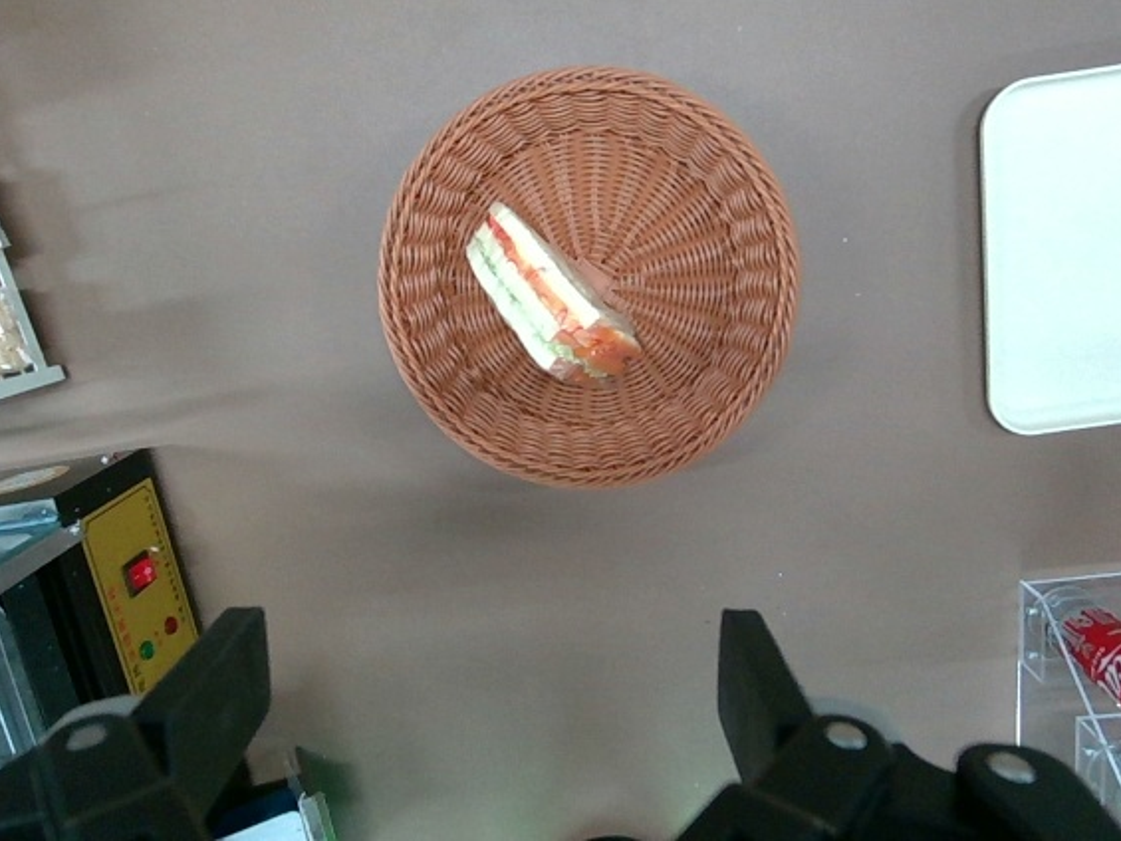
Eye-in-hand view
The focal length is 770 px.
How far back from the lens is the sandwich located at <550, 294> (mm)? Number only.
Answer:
486
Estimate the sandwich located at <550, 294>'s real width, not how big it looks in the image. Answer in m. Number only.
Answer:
0.053
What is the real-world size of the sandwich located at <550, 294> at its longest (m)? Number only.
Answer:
0.144
